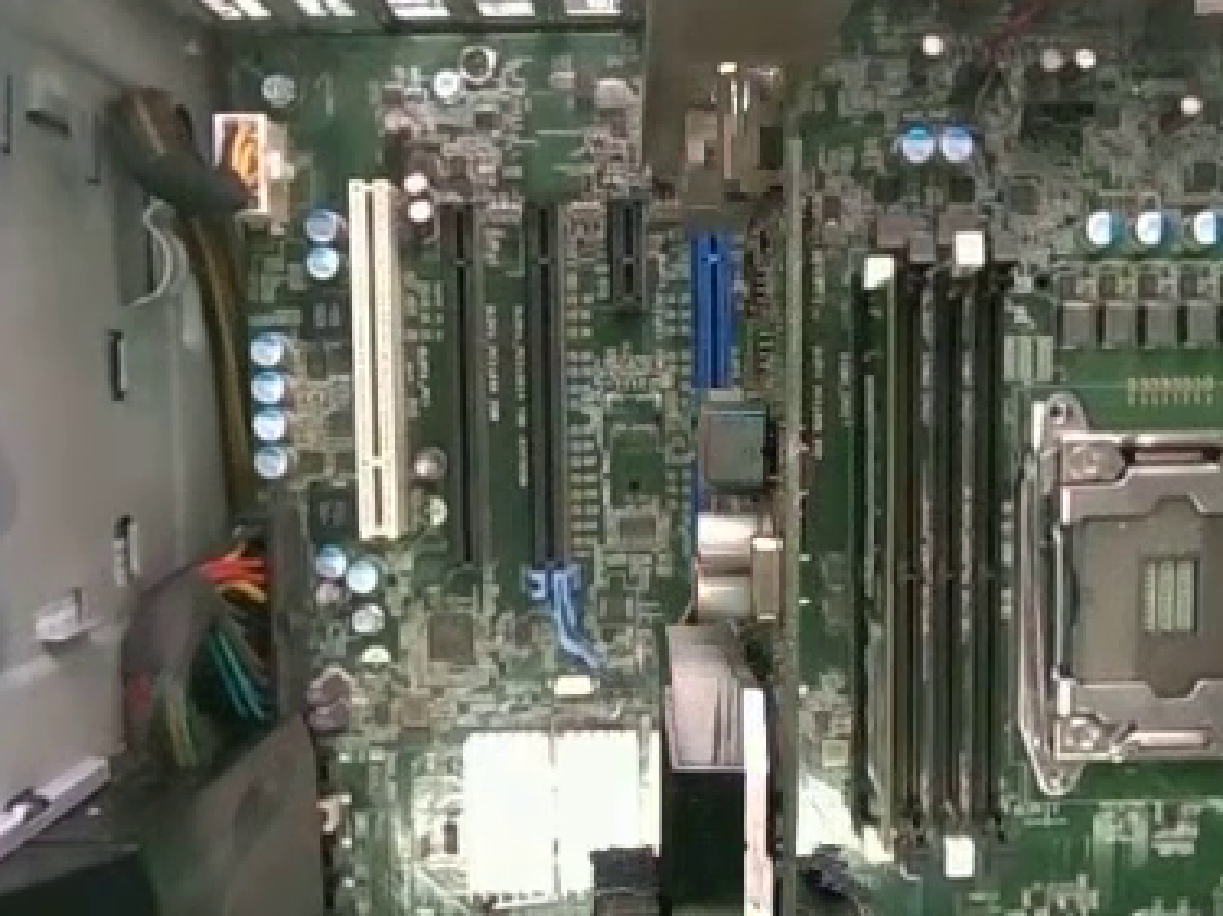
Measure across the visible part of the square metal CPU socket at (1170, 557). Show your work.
Real size ≈ 8.4 cm
Edge pixels: (1170, 431), (1170, 761)
Size in the image = 761 - 431 = 330 px
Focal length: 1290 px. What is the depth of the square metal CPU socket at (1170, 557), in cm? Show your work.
Depth = focal length × real size / size in the image = 1290 × 8.4 / 330 = 32.8 cm
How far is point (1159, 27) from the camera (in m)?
0.314
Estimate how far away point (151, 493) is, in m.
0.279
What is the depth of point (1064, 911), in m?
0.333
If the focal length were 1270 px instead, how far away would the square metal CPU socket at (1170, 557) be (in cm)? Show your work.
Depth = focal length × real size / size in the image = 1270 × 8.4 / 330 = 32.3 cm
